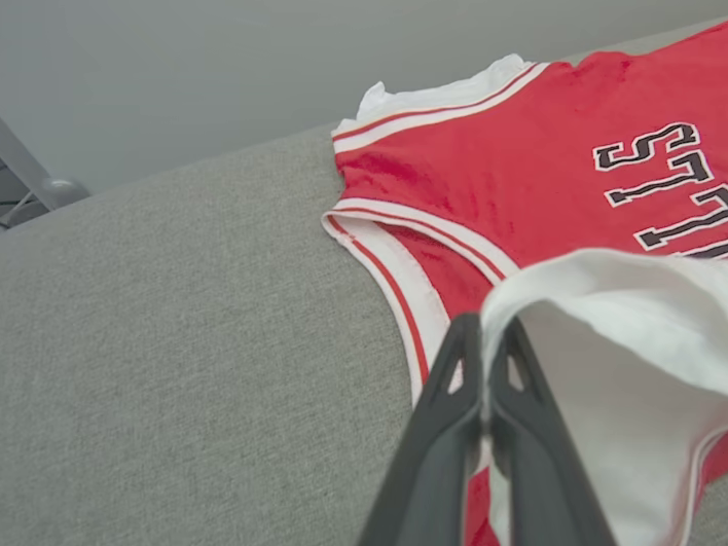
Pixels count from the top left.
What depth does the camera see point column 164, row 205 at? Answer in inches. Approximately 13.2in.
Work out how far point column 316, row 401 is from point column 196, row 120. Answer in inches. Approximately 16.7in.
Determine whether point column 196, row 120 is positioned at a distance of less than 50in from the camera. Yes.
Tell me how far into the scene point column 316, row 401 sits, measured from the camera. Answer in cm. Approximately 21.2cm.
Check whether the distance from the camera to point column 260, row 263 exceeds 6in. Yes.
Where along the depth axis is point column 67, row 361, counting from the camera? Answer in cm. Approximately 26.5cm.
